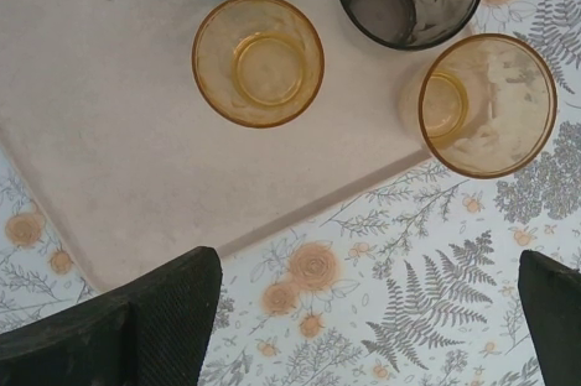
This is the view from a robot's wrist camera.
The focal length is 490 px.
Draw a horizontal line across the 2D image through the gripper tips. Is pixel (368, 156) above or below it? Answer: In the 2D image, pixel (368, 156) is above the gripper tips.
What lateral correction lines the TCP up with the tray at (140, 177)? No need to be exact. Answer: Something like 19 centimetres to the left.
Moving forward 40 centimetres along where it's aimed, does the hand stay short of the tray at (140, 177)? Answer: no
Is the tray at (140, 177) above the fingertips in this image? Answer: Yes.
